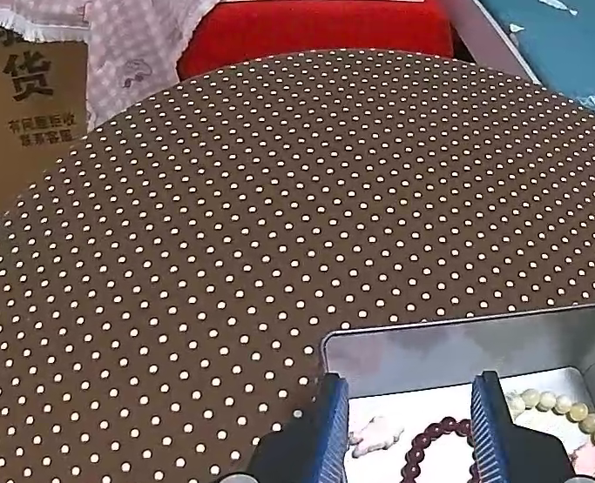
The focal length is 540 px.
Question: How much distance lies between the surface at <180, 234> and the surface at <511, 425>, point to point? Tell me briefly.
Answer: That's roughly 9.9 inches.

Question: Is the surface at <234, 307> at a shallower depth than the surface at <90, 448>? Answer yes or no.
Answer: no

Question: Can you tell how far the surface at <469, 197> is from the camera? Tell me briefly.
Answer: It's roughly 13.5 inches from the lens.

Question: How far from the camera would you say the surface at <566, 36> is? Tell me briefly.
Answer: Around 44.1 inches.

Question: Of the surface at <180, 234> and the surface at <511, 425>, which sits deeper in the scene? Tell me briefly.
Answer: The surface at <180, 234> is the farther one.

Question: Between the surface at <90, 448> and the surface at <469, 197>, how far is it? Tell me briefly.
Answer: Looks like 10.7 inches.

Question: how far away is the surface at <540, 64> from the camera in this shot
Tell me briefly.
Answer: About 40.7 inches.

